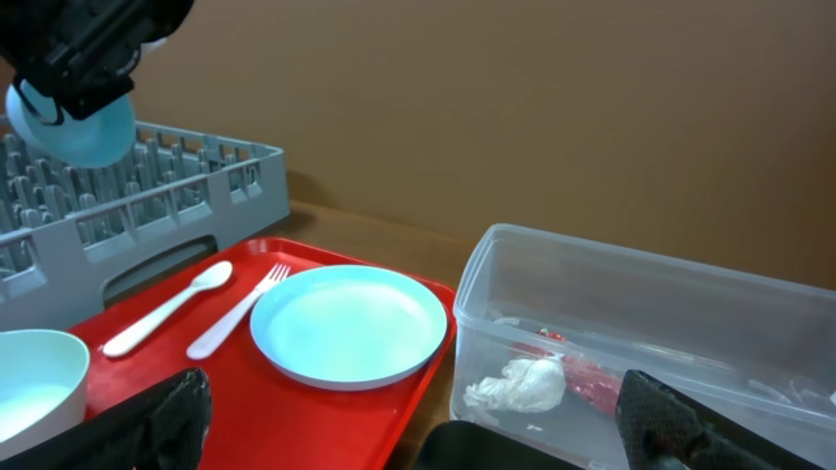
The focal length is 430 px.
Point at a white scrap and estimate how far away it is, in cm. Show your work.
Pixel: (527, 392)
Edges: (469, 385), (564, 385)
Size in the image = 564 - 469 = 95 px
Actual size ≈ 6.5 cm
Distance = focal length × actual size / size in the image = 430 × 6.5 / 95 = 29.4 cm
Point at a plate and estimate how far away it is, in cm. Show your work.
Pixel: (349, 321)
Edges: (251, 327), (446, 327)
Size in the image = 446 - 251 = 195 px
Actual size ≈ 17.8 cm
Distance = focal length × actual size / size in the image = 430 × 17.8 / 195 = 39.3 cm
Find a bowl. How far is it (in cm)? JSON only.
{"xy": [45, 357], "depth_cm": 30.3}
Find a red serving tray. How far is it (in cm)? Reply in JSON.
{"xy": [289, 424], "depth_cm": 30.8}
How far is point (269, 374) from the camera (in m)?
0.350
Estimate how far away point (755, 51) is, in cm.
44.4
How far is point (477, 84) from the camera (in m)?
0.557
